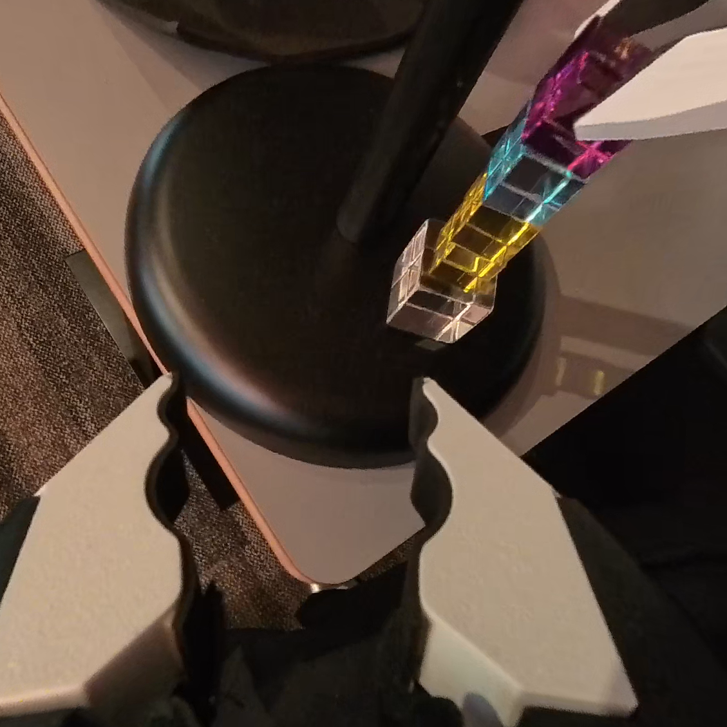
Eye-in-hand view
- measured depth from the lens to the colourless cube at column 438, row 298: 24.6 centimeters
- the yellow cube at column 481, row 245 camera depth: 22.0 centimeters
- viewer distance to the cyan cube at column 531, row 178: 18.4 centimeters
